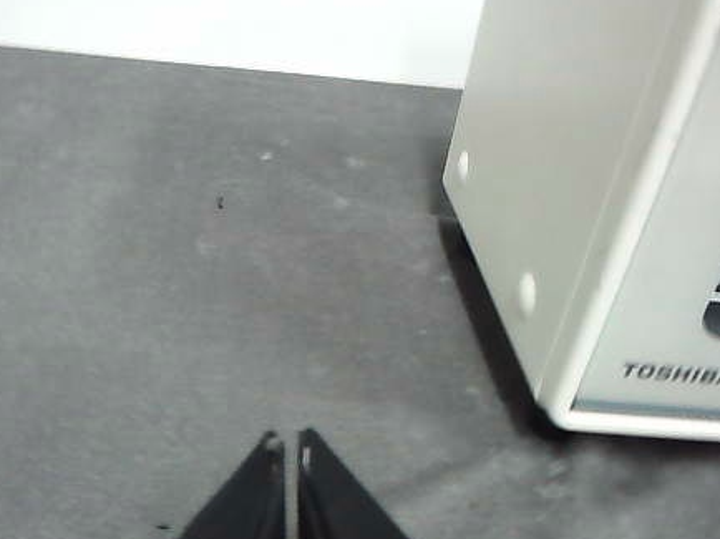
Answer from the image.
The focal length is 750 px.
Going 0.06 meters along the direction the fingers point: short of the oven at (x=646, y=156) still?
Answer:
yep
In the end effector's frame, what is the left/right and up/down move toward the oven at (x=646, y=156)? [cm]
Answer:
right by 10.3 centimeters; up by 2.5 centimeters
